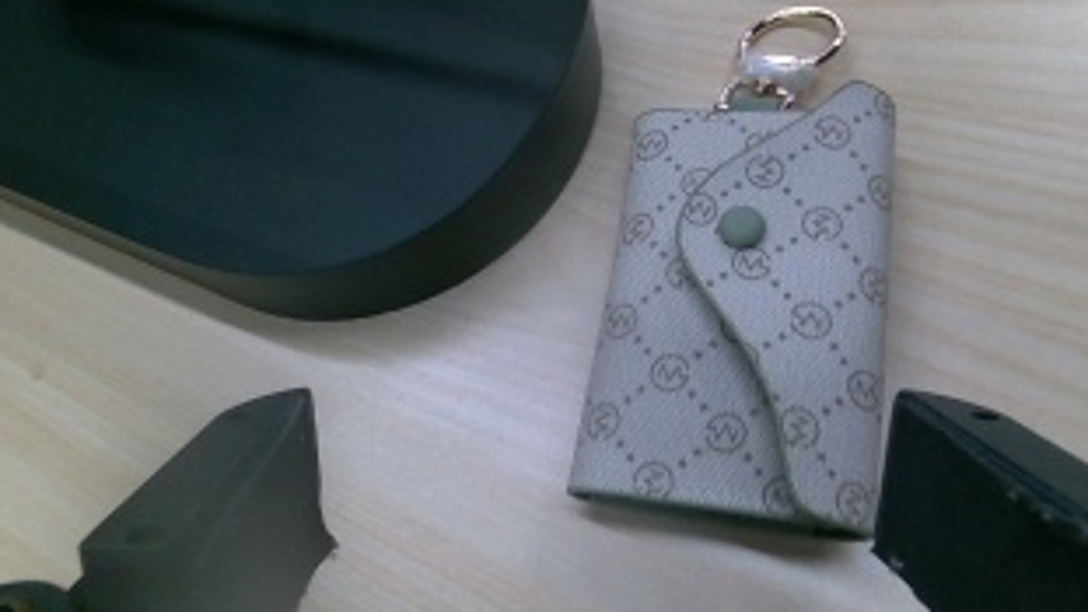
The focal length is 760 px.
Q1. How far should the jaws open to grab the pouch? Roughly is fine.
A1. 0.06 m

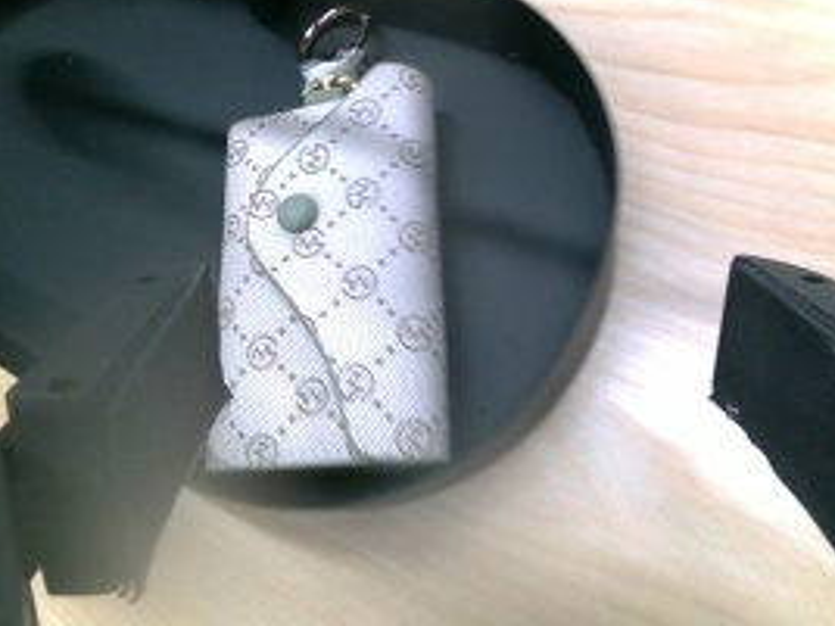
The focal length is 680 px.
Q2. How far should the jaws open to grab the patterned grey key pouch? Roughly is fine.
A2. 0.06 m

